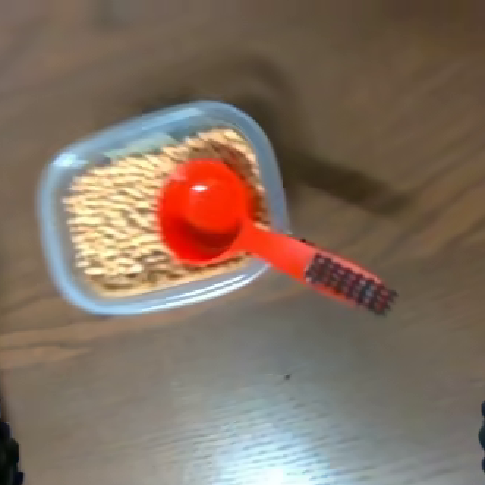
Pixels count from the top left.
Hey, is the hand aimed at the scoop to within about 2 centimeters?
a: No
b: Yes
Answer: a
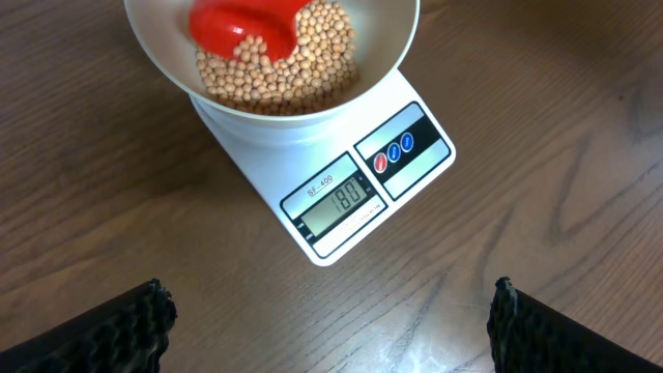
Hey, is the hand aimed at the red scoop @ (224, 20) to within about 5 centimeters?
a: Yes
b: No
Answer: b
